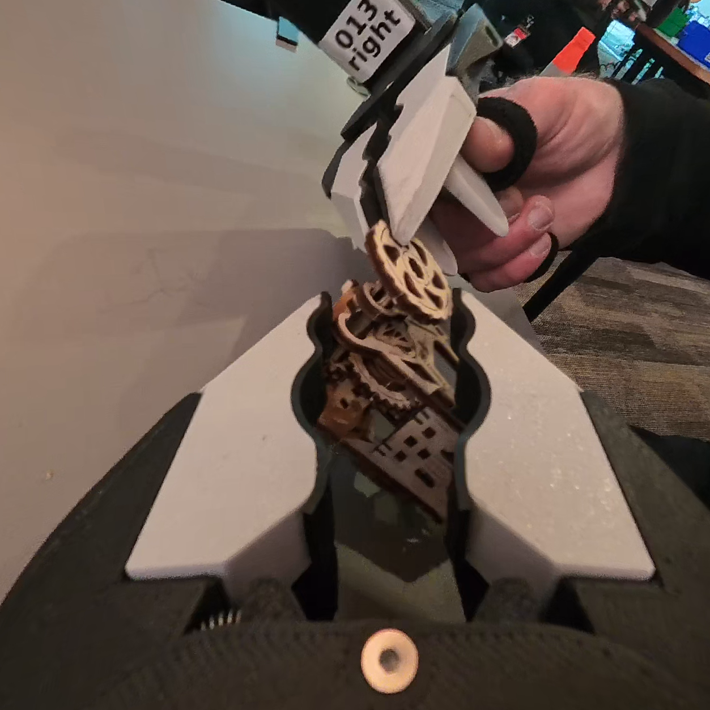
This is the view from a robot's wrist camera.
does the spot at <321, 603> sit closer to the lens than the spot at <281, 314> does
Return a boolean.
Answer:
True
how about the spot at <630, 579>, is it farther than 8 centimeters from the camera
Return a boolean.
Answer:
False
Find the depth of the spot at <13, 381>. Give it in cm.
Answer:
About 16.3 centimeters
The spot at <294, 318>: more than 20 centimeters from the lens or not? Return a boolean.
Answer:
False
Please report the distance between the lens and the spot at <601, 119>. Give it in cm.
Answer:
About 19.6 centimeters
